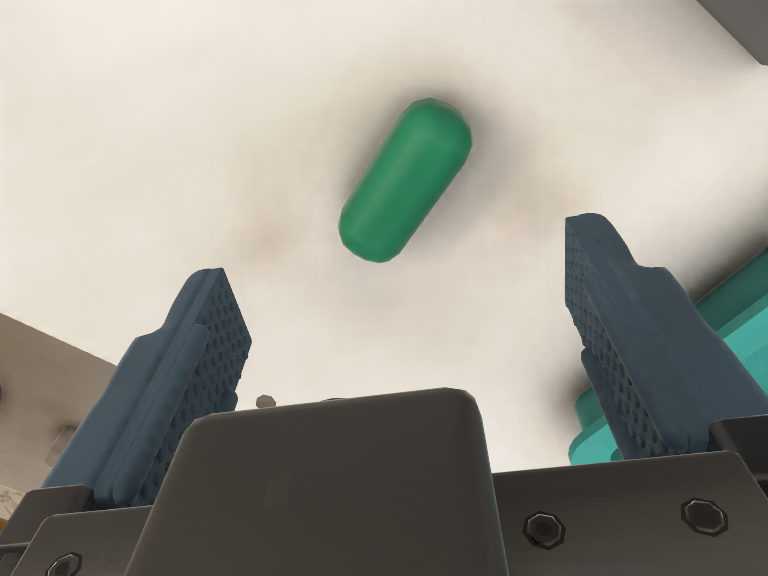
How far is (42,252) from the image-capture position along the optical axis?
19.1 cm

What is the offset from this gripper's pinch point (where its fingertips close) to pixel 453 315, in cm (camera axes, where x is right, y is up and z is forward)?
(2.2, -1.1, 4.4)

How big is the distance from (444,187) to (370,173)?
2.1 cm

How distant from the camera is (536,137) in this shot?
0.164m

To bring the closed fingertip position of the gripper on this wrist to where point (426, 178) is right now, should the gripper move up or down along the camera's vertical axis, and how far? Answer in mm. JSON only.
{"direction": "up", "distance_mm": 28}

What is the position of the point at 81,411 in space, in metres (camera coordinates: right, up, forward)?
(-0.782, -0.319, 1.420)

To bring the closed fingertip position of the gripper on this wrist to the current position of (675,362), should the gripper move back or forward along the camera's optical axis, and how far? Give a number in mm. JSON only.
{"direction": "back", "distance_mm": 64}

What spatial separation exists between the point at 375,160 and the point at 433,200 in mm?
20

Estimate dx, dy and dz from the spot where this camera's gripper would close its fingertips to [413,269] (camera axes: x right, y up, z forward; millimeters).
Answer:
(7, 5, 33)

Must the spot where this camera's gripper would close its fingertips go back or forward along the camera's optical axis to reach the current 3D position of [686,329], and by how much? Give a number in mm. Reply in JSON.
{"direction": "back", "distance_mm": 57}

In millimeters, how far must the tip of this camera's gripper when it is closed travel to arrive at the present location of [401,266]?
33

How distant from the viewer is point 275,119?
163 mm

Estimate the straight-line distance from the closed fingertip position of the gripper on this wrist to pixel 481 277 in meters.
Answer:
0.046

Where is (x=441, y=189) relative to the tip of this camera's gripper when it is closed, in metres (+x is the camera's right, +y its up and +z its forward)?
(0.013, 0.026, -0.004)

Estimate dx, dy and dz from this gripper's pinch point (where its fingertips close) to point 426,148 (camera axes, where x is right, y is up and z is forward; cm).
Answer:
(0.8, 3.5, -1.4)

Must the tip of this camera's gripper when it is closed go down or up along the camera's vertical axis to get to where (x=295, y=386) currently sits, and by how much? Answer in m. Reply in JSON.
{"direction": "down", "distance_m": 0.041}

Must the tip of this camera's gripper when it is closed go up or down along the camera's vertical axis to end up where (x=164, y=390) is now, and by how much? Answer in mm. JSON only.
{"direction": "down", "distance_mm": 23}

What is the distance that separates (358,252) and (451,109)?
0.159ft

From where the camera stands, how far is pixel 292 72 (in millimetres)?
156

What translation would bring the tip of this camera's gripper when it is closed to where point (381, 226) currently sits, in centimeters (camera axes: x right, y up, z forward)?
(-0.4, 1.6, -0.1)
